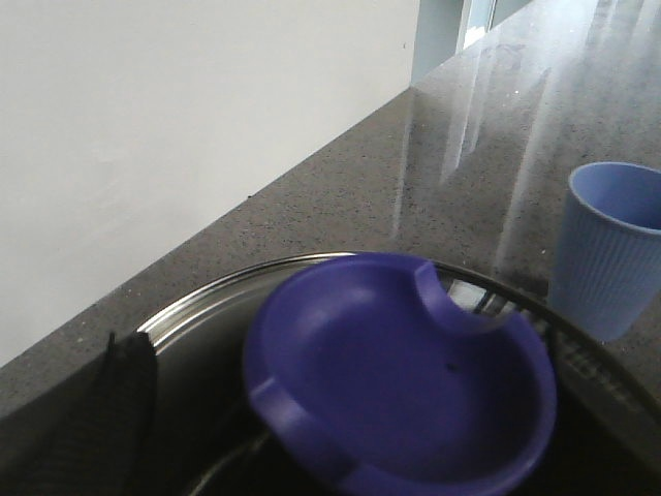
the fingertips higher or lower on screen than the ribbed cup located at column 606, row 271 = lower
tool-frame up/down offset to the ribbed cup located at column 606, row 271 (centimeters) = down by 7
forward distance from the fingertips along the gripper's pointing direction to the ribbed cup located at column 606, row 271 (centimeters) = 19
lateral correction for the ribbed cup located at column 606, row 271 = right
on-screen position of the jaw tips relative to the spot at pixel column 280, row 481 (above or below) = above
